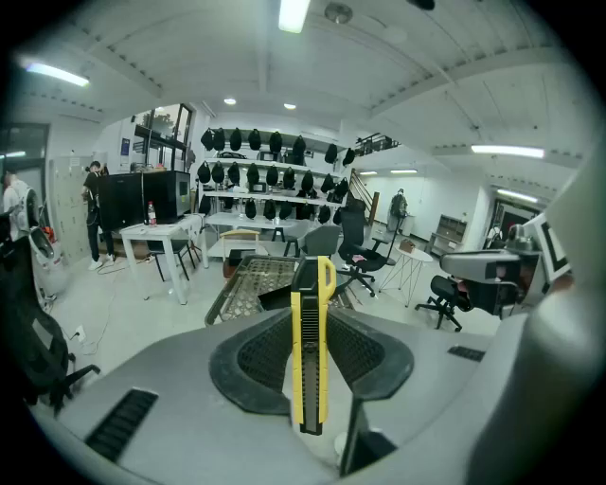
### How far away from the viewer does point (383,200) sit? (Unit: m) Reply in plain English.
Roughly 5.57m from the viewpoint.

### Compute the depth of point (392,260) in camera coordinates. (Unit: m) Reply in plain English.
Approximately 2.66m.

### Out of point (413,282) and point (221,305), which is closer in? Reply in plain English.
Point (221,305) is nearer the lens.

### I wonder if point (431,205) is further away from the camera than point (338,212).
Yes.

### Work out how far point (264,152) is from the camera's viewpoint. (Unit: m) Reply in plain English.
1.67m, roughly.

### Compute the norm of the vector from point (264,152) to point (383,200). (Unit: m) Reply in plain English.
Roughly 5.55m in a straight line.

